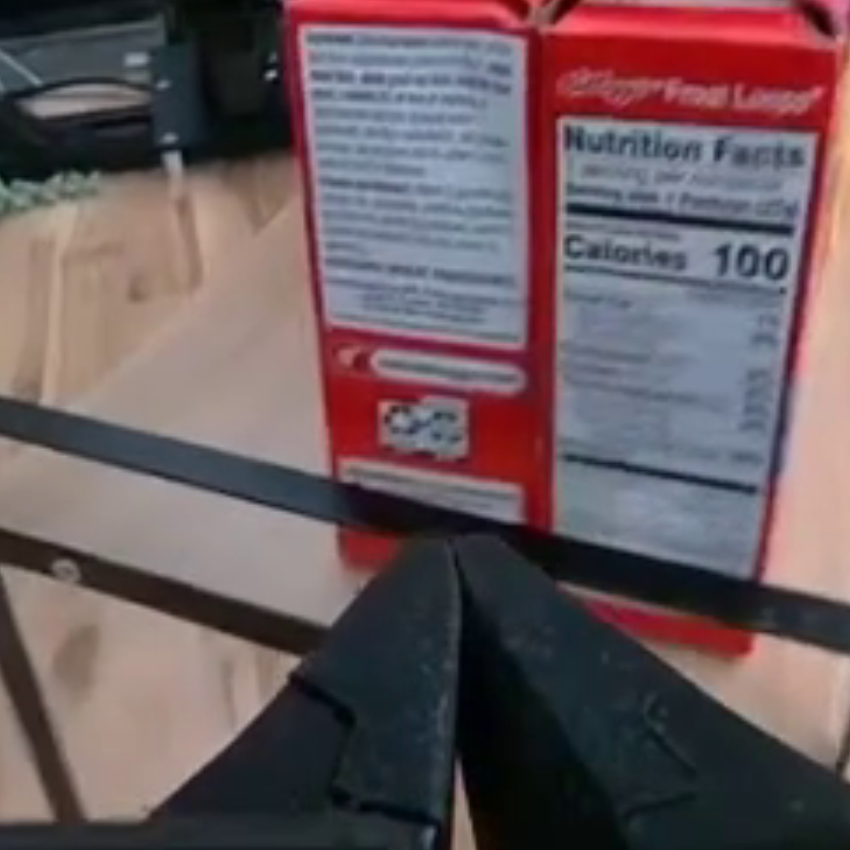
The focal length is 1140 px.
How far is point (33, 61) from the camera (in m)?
1.02
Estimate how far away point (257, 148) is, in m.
0.80
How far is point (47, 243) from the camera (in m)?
0.71
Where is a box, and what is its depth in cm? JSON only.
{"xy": [708, 15], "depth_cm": 15.4}
